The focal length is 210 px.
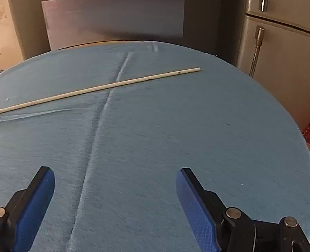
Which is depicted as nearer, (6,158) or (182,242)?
(182,242)

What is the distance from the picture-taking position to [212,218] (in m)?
0.082

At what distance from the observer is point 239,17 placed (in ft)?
2.564

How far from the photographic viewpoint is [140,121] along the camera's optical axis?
0.415 meters

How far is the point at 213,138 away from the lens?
0.393 metres

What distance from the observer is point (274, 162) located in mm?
355

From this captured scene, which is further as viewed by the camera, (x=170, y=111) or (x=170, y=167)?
(x=170, y=111)

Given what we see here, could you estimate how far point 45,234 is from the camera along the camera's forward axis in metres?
0.236

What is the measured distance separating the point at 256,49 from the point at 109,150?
2.265ft

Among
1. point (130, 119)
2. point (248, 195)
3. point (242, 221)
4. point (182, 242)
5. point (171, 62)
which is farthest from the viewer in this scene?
point (171, 62)

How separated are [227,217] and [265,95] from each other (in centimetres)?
52.1

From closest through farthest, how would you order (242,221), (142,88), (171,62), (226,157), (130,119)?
(242,221) → (226,157) → (130,119) → (142,88) → (171,62)

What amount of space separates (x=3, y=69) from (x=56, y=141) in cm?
99.0

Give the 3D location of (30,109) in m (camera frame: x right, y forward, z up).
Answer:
(-0.279, 0.421, 0.035)

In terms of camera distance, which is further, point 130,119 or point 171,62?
point 171,62

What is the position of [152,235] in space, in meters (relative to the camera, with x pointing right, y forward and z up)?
(0.002, 0.257, -0.145)

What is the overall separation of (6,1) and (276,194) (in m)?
1.217

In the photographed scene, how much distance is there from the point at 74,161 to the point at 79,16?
639mm

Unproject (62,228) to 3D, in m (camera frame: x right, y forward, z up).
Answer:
(-0.120, 0.247, -0.144)

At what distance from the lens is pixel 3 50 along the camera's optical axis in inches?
35.27

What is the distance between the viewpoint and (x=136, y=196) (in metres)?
0.299

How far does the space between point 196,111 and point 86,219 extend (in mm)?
303

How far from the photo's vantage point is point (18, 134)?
362mm
